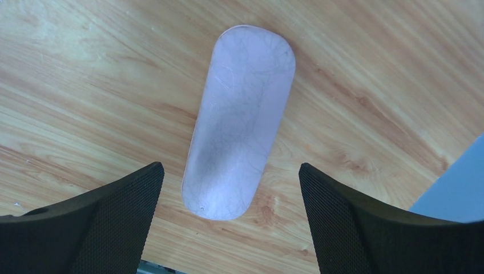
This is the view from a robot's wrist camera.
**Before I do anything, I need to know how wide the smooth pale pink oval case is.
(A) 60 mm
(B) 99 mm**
(A)

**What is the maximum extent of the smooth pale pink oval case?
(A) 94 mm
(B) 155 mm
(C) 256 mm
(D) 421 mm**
(B)

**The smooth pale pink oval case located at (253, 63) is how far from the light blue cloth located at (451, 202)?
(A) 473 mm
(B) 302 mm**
(B)

